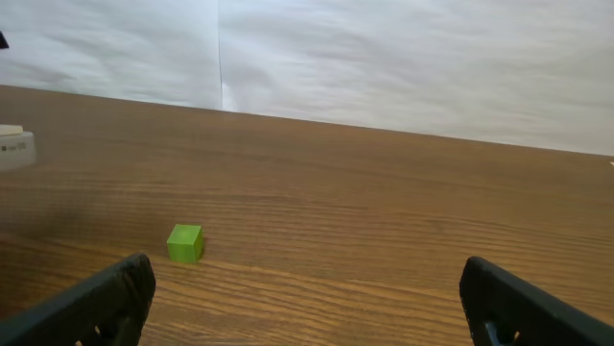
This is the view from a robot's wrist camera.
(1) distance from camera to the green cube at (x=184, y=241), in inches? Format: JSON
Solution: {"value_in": 12.1}
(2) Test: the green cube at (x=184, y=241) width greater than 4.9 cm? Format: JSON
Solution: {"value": false}
